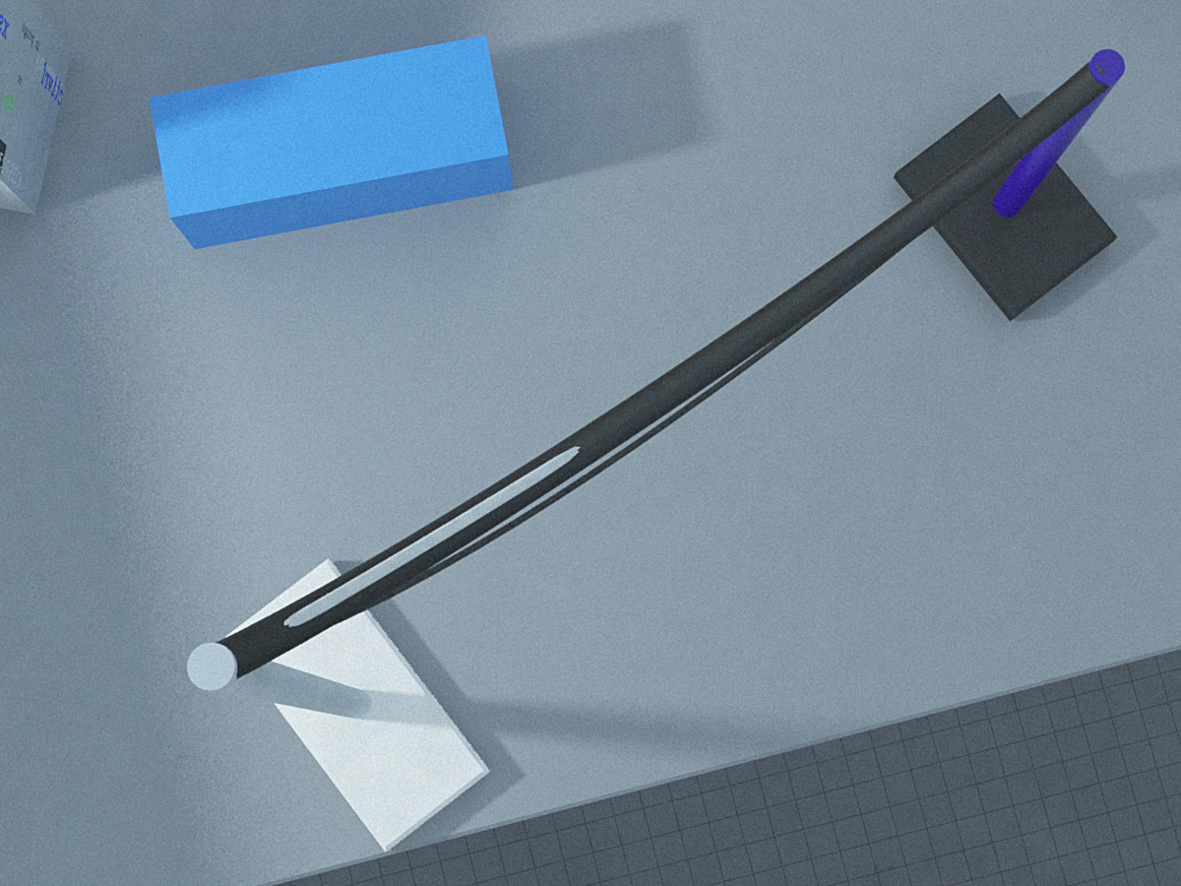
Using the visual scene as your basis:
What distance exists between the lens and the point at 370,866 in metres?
1.948

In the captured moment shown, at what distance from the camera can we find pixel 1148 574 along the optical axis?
3.758 ft

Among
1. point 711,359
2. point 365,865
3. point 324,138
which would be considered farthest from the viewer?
point 365,865

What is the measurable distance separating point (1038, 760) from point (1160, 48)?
0.909m

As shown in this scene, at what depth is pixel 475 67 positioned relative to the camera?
1111 millimetres

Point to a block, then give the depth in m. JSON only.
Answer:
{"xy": [332, 143], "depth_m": 1.106}

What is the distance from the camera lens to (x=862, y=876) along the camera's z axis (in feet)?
6.385

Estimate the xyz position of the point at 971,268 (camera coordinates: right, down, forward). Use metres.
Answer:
(0.188, -0.086, 1.157)

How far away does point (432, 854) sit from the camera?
1.950 meters

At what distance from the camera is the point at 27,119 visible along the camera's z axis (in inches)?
44.36

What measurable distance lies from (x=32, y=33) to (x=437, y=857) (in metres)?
1.006

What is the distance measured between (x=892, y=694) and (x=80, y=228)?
463 millimetres

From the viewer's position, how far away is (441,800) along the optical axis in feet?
3.664

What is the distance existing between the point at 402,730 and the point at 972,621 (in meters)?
0.282

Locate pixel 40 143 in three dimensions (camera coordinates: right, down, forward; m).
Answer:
(-0.272, -0.148, 1.157)

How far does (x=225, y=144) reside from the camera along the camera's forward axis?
110.6cm

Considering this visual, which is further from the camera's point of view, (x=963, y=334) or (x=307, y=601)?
(x=963, y=334)

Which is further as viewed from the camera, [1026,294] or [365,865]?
[365,865]
